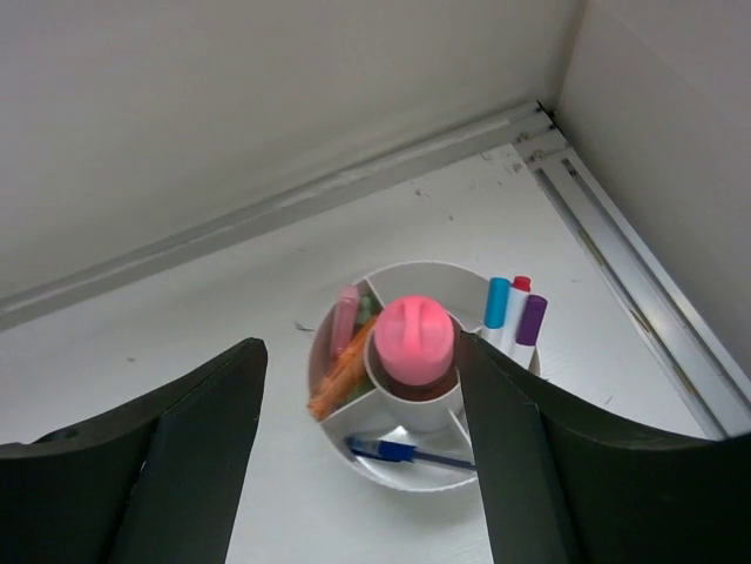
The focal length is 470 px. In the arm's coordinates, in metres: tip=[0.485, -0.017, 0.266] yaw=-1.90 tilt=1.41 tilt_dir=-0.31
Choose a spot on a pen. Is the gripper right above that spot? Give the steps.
Pen: pixel (377, 449)
Spot straight below the gripper: (410, 446)
Gap right in the picture ≈ -0.021 m
Gap up in the picture ≈ -0.001 m
Picture right, in the arm's axes = (cos(yaw), sin(yaw)) = (cos(-1.90), sin(-1.90)) = (-0.323, -0.946)
Picture up, in the arm's axes = (-sin(yaw), cos(yaw)) = (0.946, -0.323)
Move = gap right × picture right + gap up × picture up = -0.021 × (-0.323, -0.946) + (-0.001) × (0.946, -0.323) = (0.006, 0.020) m
Target = tip + move = (0.485, -0.017) + (0.006, 0.020) = (0.491, 0.003) m
Length of the move = √(0.006² + 0.020²) = 0.021 m
Lined up (within 0.02 m)? 0.021 ≥ 0.02, so no
